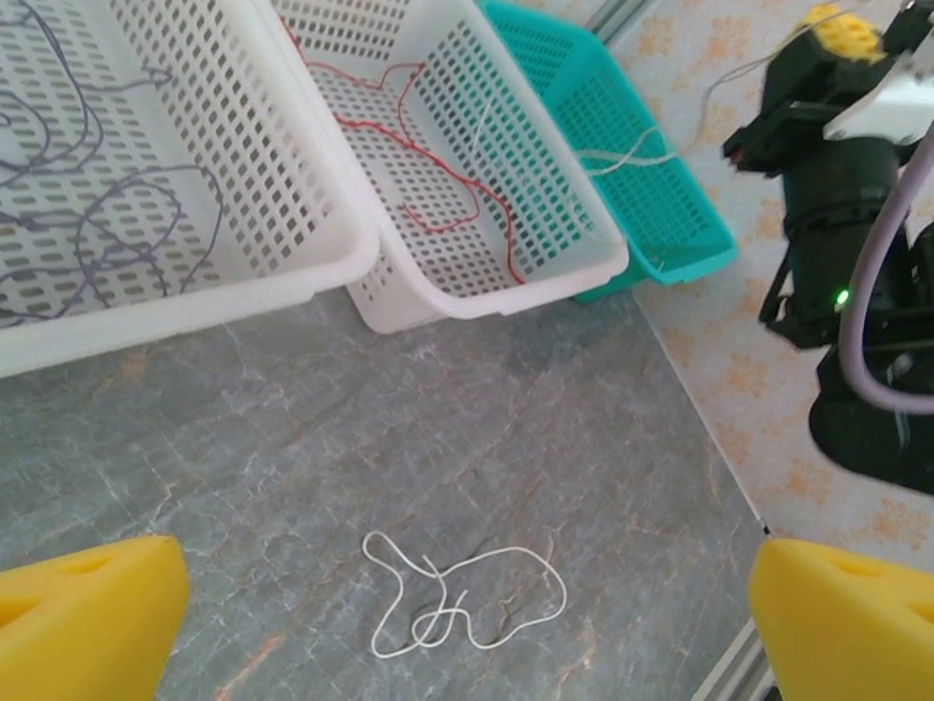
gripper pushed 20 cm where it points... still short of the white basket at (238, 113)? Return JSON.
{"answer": true}
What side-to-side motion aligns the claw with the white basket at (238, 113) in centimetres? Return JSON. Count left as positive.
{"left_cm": 14.5}
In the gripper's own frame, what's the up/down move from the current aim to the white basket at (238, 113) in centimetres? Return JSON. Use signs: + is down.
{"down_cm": -5.1}
